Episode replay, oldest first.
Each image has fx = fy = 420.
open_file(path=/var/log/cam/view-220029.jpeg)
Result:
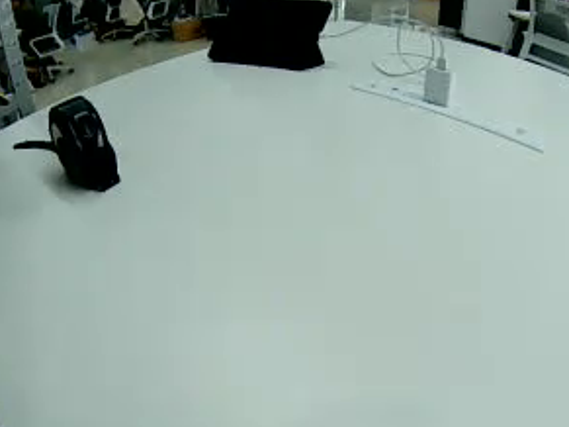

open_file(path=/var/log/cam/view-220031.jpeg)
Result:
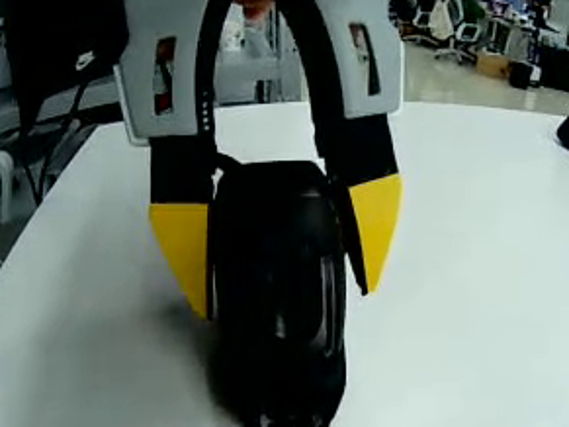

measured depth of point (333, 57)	133 mm
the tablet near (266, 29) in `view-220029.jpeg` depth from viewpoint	728 mm
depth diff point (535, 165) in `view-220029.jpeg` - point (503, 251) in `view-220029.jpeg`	123 mm
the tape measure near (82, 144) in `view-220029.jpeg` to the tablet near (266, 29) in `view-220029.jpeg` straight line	481 mm
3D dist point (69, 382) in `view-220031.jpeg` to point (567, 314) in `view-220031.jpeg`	268 mm
